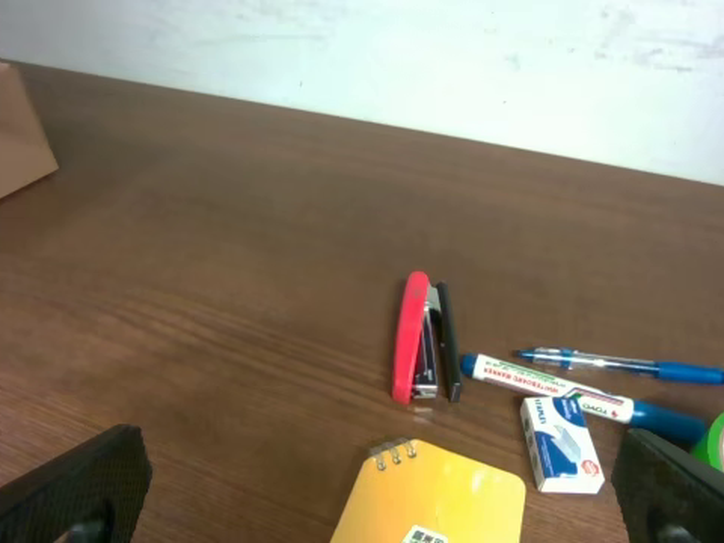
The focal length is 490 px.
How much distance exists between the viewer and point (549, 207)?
47.7cm

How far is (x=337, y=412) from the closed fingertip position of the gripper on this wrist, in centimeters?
19.9

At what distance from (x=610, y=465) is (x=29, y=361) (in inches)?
13.87

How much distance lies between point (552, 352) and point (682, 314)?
12.5 centimetres

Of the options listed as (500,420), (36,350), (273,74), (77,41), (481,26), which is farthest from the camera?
(77,41)

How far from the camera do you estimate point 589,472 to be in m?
0.240

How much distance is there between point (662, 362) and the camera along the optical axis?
0.306 m

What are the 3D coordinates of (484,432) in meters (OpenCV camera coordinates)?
(0.071, 0.092, 0.277)

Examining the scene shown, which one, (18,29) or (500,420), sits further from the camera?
(18,29)

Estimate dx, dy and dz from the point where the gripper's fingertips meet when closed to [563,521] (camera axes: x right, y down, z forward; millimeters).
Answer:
(96, 89, 143)

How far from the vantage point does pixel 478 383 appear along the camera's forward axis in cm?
30.4

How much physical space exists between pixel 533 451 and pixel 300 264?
0.731 ft

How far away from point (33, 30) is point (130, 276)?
2.002ft

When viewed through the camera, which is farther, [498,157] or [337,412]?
[498,157]

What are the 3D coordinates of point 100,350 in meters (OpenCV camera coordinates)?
(-0.169, 0.051, 0.322)

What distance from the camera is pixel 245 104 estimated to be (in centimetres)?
67.4

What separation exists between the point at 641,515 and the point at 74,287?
0.391 meters

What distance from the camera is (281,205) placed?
468 mm

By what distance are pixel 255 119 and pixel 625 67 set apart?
1.424ft

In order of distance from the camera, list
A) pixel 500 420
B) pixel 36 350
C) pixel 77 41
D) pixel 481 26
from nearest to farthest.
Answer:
pixel 500 420 → pixel 36 350 → pixel 481 26 → pixel 77 41

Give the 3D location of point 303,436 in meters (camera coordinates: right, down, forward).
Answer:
(-0.032, 0.092, 0.274)

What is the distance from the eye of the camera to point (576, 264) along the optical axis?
0.405 meters

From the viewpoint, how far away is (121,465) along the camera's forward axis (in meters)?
0.088

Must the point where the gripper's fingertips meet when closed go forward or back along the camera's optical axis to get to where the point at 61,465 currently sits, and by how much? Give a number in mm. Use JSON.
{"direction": "back", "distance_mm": 19}

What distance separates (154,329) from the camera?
1.107 feet

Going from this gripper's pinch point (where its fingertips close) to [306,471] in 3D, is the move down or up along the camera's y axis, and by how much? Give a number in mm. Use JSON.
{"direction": "down", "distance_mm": 70}

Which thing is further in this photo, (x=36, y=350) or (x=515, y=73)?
(x=515, y=73)
